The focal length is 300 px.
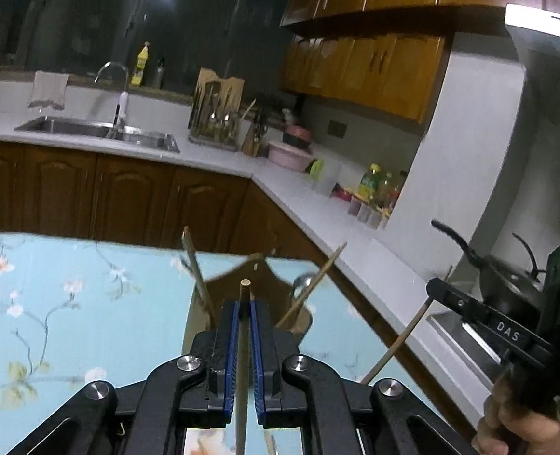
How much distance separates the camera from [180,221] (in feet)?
4.526

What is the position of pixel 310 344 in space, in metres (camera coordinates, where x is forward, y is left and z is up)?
(0.556, -0.065, -0.231)

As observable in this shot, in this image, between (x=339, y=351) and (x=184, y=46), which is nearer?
(x=339, y=351)

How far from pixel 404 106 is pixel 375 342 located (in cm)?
86.9

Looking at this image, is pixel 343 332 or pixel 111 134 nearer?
pixel 343 332

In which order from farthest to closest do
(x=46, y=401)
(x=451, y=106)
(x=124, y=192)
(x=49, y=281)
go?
(x=124, y=192) → (x=451, y=106) → (x=49, y=281) → (x=46, y=401)

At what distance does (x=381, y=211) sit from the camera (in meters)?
1.228

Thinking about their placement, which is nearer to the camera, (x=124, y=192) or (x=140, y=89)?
(x=124, y=192)

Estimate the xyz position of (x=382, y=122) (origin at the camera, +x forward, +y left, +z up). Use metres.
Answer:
(1.502, -0.575, 0.570)

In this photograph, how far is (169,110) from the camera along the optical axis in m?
1.647

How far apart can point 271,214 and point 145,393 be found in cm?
118.8

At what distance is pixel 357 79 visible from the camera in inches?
50.06

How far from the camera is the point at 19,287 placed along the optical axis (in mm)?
365

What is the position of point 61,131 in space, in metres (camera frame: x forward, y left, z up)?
(1.177, 1.109, 0.510)

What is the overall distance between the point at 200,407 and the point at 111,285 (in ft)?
1.727

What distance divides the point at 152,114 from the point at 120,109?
22.7 cm

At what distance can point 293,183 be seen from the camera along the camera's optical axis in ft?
5.035

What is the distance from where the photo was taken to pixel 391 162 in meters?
1.427

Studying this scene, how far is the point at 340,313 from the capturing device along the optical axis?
698 millimetres

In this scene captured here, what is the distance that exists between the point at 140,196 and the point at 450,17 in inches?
59.67

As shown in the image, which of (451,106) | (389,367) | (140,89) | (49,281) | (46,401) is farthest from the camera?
(140,89)

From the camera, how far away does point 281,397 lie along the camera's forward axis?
0.220 ft

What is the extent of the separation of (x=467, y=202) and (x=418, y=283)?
12.14 inches
